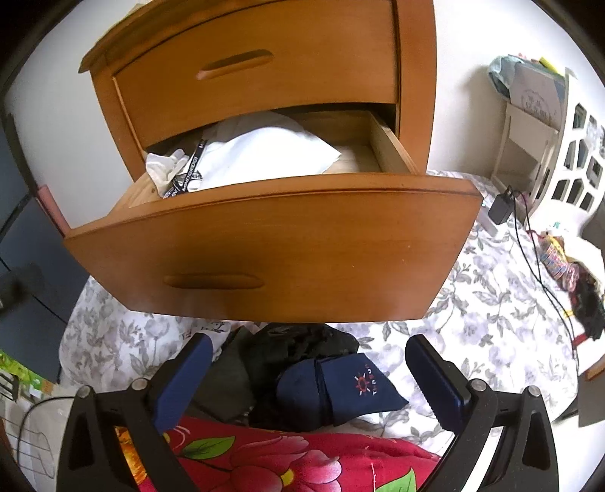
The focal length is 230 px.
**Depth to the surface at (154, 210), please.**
125mm

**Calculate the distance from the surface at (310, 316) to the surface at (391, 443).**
143mm

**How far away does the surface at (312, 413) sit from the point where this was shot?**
211mm

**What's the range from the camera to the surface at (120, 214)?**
134mm

